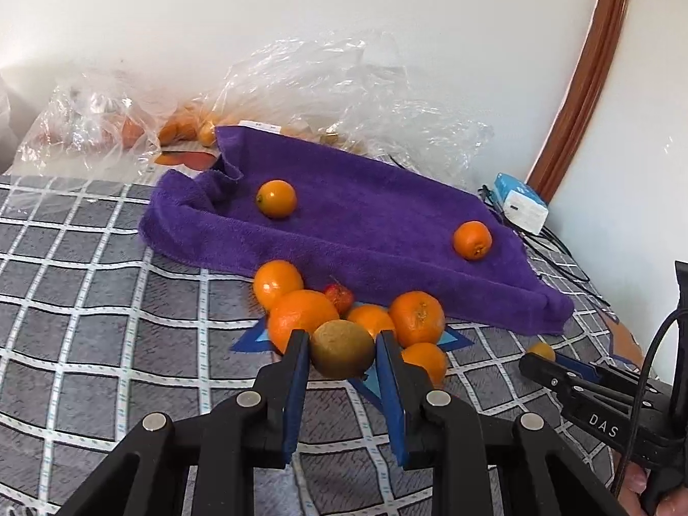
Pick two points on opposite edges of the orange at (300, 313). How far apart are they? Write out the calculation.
Physical span ≈ 3.7 cm
Endpoints: (267, 334), (326, 298)
Span in the image = sqrt((326 - 267)^2 + (334 - 298)^2) = 69 px
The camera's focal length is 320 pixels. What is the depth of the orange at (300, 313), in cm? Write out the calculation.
Depth = focal length * physical span / span in the image = 320 * 3.7 / 69 = 17.2 cm
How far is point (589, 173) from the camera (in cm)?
52.0
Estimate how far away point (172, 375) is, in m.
0.135
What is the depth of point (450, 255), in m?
0.314
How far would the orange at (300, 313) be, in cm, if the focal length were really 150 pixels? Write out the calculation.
Depth = focal length * physical span / span in the image = 150 * 3.7 / 69 = 8.0 cm
